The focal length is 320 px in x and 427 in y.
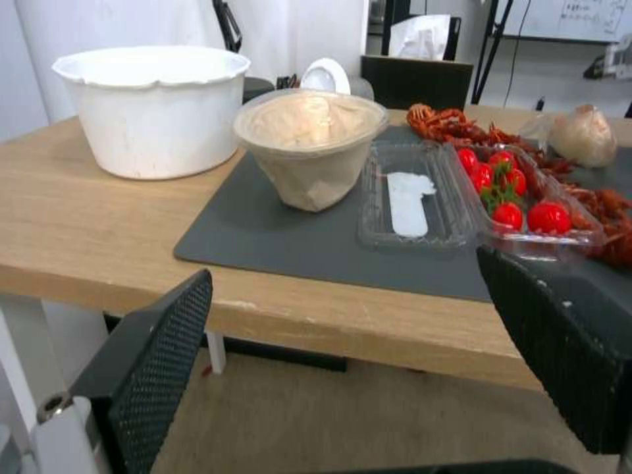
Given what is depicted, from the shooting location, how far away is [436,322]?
23.1 cm

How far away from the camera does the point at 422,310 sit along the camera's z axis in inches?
9.43

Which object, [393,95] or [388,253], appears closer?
[388,253]

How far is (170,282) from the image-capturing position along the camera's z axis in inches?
10.04

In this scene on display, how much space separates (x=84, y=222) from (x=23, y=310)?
0.239 meters

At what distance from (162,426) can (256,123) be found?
292 millimetres

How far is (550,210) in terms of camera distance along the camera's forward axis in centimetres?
29.8

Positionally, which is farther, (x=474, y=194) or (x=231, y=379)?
(x=231, y=379)

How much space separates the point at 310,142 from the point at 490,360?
0.905 feet

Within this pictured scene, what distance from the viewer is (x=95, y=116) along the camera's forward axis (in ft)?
1.147

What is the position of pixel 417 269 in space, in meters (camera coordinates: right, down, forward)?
(0.088, 0.019, 0.274)

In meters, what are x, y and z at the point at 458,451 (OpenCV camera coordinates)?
(0.460, 0.505, 1.018)

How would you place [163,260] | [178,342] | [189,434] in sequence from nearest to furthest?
[178,342] → [163,260] → [189,434]

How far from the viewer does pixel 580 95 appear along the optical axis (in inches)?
99.00

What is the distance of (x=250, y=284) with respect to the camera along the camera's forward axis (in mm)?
255

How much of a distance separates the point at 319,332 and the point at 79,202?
296 mm

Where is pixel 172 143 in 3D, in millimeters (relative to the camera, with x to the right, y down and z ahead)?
(-164, -84, 369)

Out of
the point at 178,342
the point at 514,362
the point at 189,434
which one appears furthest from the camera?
the point at 189,434

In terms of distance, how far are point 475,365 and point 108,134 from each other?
1.306ft

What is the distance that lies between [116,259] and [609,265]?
435mm

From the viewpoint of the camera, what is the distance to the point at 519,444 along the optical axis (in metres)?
1.046

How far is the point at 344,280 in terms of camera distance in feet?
0.858

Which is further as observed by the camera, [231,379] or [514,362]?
[231,379]
